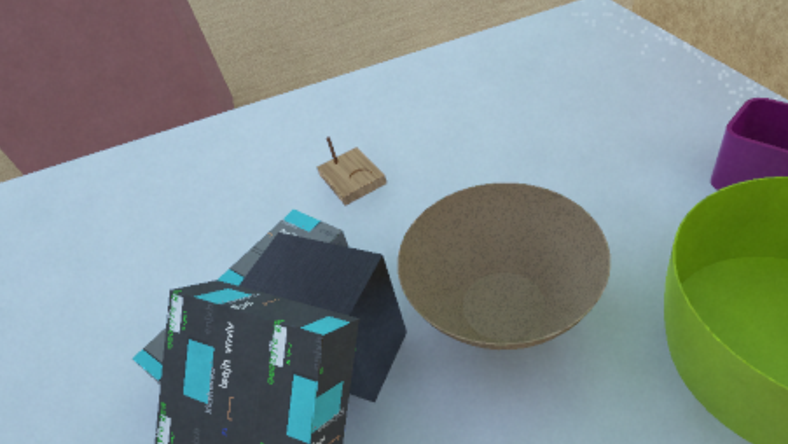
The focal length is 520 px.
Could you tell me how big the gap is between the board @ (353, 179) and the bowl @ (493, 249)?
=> 6.0 in.
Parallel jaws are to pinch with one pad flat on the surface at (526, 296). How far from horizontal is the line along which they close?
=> 90 deg.
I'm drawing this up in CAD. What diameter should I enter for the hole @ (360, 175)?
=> 1.1 in.
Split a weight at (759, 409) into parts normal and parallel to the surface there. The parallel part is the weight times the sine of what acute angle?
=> 86 deg.
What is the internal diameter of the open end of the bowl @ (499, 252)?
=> 6.6 in.
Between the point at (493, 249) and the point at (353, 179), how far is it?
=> 8.3 in.
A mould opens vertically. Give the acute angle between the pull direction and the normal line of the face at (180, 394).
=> 47 deg.
